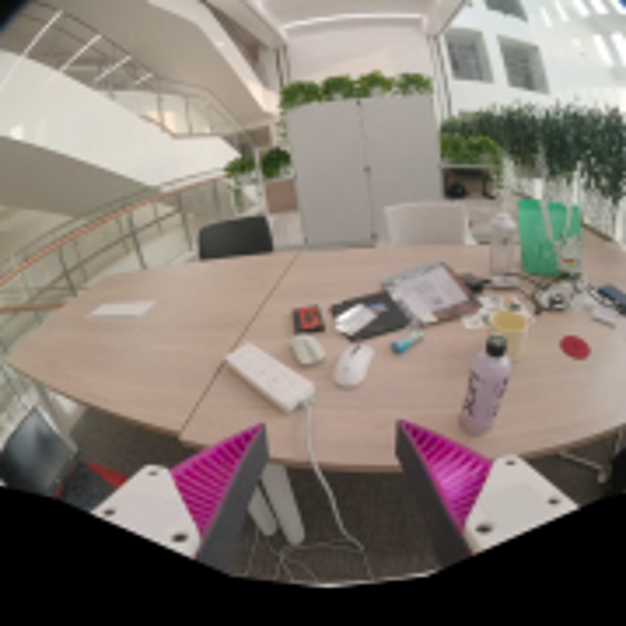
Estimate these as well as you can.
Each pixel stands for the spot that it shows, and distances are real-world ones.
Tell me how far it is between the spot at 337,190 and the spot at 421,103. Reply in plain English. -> roughly 134.8 centimetres
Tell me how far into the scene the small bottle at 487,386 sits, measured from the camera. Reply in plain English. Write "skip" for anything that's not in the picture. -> Depth: 37.3 centimetres.
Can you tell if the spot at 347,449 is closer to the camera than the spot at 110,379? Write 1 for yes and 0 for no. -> 1
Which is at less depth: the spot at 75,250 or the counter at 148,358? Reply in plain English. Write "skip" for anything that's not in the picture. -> Should be the counter at 148,358.
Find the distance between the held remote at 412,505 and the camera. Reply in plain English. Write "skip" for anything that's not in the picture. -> skip
